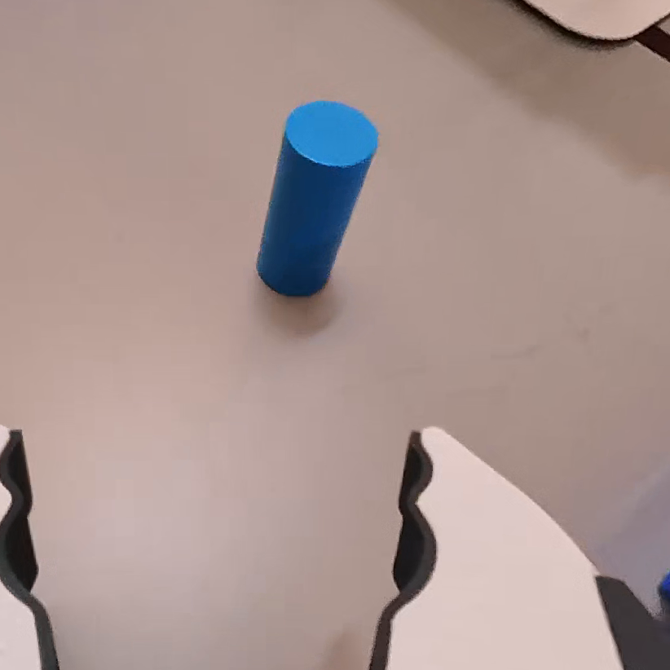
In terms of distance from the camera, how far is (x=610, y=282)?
0.997 feet

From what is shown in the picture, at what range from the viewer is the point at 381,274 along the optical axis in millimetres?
278

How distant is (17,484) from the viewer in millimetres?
110

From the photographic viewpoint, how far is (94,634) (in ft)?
0.556

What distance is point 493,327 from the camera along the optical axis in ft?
0.904

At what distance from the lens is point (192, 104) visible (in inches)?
12.29
